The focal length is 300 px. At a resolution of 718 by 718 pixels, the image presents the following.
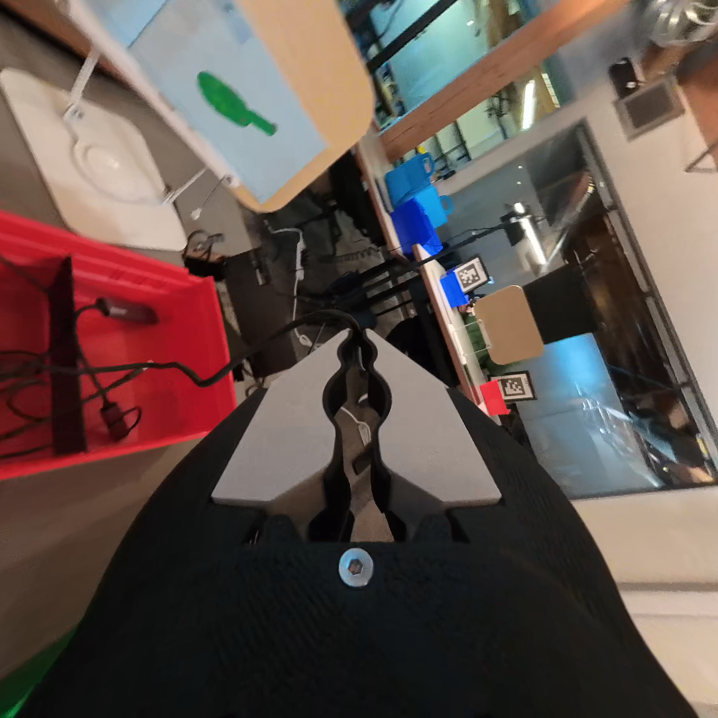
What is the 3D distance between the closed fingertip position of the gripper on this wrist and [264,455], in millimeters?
90

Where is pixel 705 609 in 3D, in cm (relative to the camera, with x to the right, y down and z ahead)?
(328.4, 237.5, 285.8)

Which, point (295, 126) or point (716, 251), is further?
point (716, 251)

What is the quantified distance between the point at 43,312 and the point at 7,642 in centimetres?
30.2

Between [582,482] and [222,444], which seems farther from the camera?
[582,482]

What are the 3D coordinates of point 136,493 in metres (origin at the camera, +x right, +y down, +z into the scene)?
(-0.261, 0.158, 0.354)

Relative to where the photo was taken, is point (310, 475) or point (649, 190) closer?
point (310, 475)

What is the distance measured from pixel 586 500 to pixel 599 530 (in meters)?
0.368

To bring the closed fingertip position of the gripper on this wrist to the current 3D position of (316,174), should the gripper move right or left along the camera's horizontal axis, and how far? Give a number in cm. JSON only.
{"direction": "left", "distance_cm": 6.4}

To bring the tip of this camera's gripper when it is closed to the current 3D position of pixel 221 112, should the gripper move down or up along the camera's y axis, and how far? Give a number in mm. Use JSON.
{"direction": "up", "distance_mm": 294}

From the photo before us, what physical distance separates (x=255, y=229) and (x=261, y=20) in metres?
1.738

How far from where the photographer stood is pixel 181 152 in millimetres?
585

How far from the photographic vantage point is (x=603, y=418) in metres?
3.149

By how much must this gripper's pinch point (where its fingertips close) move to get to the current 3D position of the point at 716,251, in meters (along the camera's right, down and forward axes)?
(3.127, -0.929, 2.480)

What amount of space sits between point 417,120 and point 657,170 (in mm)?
2309

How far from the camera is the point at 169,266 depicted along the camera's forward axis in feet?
1.206

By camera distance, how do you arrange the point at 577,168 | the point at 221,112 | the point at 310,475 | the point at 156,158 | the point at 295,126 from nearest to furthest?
the point at 310,475 → the point at 221,112 → the point at 295,126 → the point at 156,158 → the point at 577,168

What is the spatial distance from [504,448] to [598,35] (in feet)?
15.280

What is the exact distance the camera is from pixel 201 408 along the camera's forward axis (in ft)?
1.328

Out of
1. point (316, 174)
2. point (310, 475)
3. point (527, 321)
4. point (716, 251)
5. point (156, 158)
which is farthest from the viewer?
point (716, 251)

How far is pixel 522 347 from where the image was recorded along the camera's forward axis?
1.406 m

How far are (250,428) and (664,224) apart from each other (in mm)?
4103

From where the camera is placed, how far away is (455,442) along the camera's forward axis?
0.077 m

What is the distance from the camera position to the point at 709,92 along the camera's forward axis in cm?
252.1

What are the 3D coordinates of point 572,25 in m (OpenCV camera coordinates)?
(1.381, -2.152, 1.947)

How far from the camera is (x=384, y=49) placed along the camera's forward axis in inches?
59.93

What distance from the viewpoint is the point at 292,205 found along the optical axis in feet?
7.931
